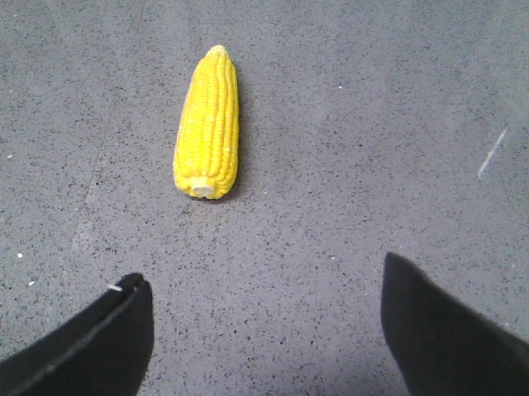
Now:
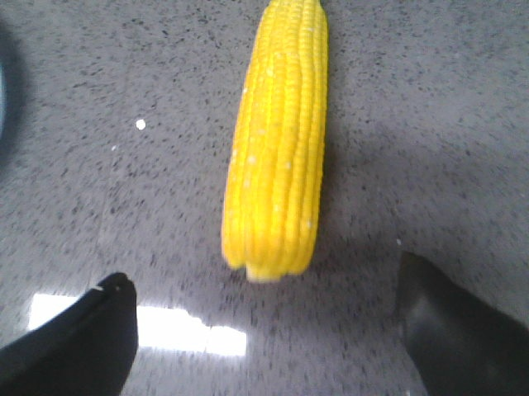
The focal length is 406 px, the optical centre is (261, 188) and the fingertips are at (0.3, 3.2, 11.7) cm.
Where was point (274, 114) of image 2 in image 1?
[202, 98]
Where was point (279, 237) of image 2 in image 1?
[209, 153]
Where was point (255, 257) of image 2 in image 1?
[195, 167]
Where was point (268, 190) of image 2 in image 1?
[200, 131]
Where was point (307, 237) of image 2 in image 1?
[228, 156]
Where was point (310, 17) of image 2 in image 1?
[223, 61]
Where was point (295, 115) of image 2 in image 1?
[216, 98]
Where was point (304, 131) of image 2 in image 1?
[222, 106]
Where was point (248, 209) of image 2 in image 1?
[188, 142]
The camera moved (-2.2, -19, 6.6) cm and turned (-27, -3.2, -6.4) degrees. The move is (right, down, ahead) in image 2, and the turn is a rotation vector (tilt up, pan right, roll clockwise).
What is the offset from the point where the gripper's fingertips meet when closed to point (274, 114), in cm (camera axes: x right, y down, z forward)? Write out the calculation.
Match in image 1: (202, 98)
Lens distortion: small
Corrected for the turn = (202, 98) rotated by (27, 3.2, 6.4) degrees = (239, -152)
Disparity in y = -152 − 114 = -266 px
Pixels from centre = -152 − 188 = -340 px
Depth = (focal length × move down − pixels from centre × move ahead) / disparity = (406 × (-19) − (-340) × 6.6) / (-266) = (-7714 − (-2244)) / (-266) = -5470 / (-266) = 20.6 cm
Right of the camera = (x − centre x) × depth / focal length = (274 − 261) × 20.6 / 406 = 0.7 cm
Down from the camera = (y − centre y) × depth / focal length = (114 − 188) × 20.6 / 406 = -3.8 cm
Offset = (right, down, depth) − fingertips = (0.7, -3.8, 20.6) − (0.3, 3.2, 11.7) = (0.4, -7.0, 8.9) cm
Between the fingers? no
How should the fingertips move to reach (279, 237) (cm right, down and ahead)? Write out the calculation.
Match in image 1: (209, 153)
Lens distortion: small
Corrected for the turn = (209, 153) rotated by (27, 3.2, 6.4) degrees = (242, -69)
Disparity in y = -69 − 237 = -306 px
Pixels from centre = -69 − 188 = -257 px
Depth = (focal length × move down − pixels from centre × move ahead) / disparity = (406 × (-19) − (-257) × 6.6) / (-306) = (-7714 − (-1696.2)) / (-306) = -6017.8 / (-306) = 19.7 cm
Right of the camera = (x − centre x) × depth / focal length = (279 − 261) × 19.7 / 406 = 0.9 cm
Down from the camera = (y − centre y) × depth / focal length = (237 − 188) × 19.7 / 406 = 2.4 cm
Offset = (right, down, depth) − fingertips = (0.9, 2.4, 19.7) − (0.3, 3.2, 11.7) = (0.6, -0.8, 8.0) cm
Between the fingers? no
